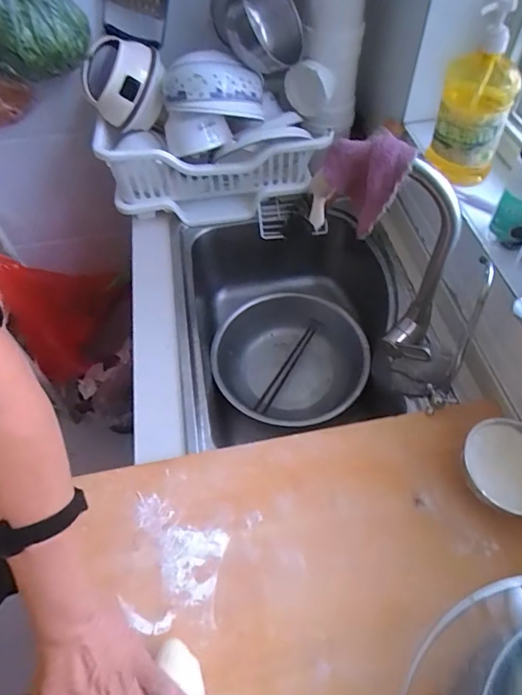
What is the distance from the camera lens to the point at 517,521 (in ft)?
1.870

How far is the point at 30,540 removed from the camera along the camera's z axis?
17.01 inches

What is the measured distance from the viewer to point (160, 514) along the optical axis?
604 mm

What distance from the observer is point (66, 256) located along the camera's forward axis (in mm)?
1268

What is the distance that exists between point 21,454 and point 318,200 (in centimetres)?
44.8

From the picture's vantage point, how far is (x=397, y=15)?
0.754 metres

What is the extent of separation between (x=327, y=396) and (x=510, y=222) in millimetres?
481

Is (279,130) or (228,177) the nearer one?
(279,130)

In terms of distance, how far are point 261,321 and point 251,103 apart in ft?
1.436

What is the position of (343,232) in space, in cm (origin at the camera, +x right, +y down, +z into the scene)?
(18.4, -25.8, 97.0)

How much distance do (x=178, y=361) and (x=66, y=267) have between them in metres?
0.699

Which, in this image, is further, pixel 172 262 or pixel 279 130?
pixel 172 262

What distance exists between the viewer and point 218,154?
798 millimetres

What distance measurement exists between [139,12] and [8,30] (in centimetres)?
24.1

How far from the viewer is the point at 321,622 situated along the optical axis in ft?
1.769

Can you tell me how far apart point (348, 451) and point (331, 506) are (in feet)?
0.245

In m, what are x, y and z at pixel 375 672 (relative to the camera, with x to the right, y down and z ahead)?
(0.125, 0.347, 0.505)

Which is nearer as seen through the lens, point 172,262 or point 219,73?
point 219,73

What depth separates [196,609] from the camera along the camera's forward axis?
548 mm

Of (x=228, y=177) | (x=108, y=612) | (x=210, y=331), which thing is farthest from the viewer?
(x=210, y=331)

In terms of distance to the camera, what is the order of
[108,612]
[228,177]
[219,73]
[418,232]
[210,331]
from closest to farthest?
[108,612] < [219,73] < [418,232] < [228,177] < [210,331]

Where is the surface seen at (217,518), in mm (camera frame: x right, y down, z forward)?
(-55, 218, 599)

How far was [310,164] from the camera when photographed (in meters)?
0.937
